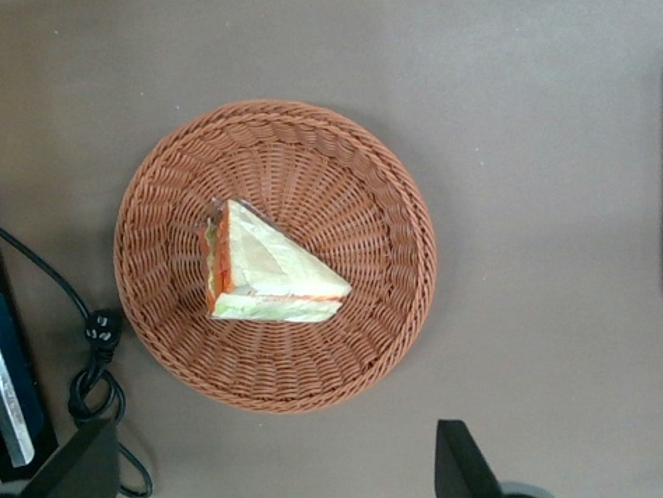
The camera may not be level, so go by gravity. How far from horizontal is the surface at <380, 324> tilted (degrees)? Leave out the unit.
55
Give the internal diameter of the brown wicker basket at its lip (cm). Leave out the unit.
27.2
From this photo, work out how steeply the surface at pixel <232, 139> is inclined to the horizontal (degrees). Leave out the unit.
58
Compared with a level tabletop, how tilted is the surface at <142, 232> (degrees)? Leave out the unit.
63
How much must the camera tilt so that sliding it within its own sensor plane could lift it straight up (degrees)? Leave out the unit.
76
